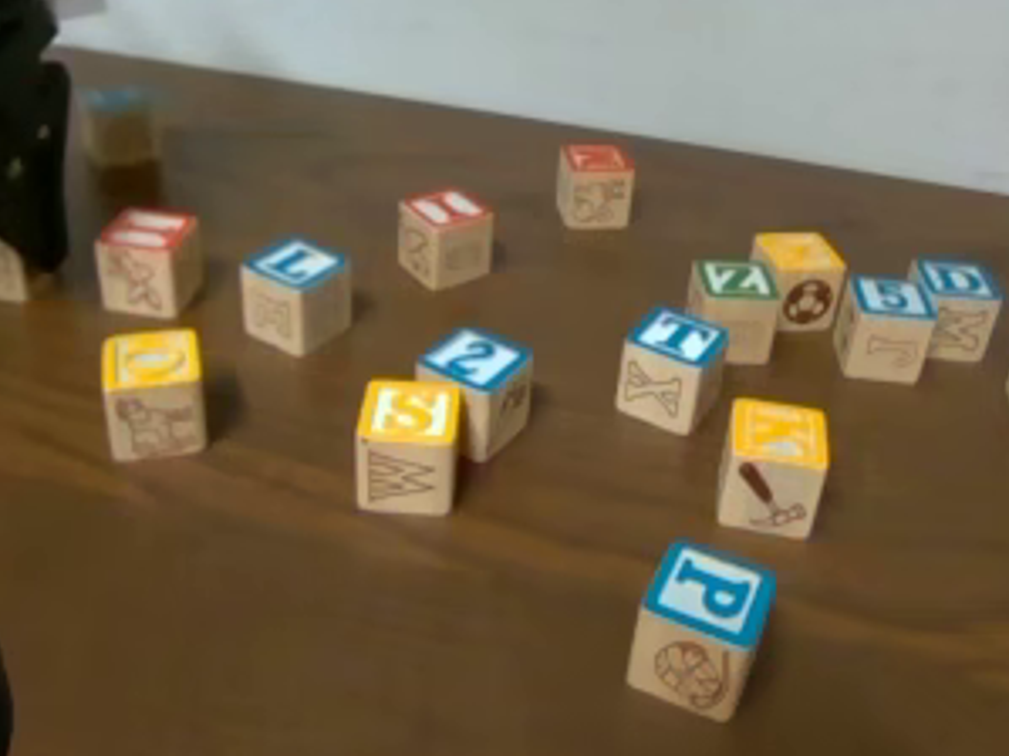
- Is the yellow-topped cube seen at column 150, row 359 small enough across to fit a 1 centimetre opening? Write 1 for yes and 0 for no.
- 0
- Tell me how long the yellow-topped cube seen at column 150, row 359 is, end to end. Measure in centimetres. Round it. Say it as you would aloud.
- Four centimetres.
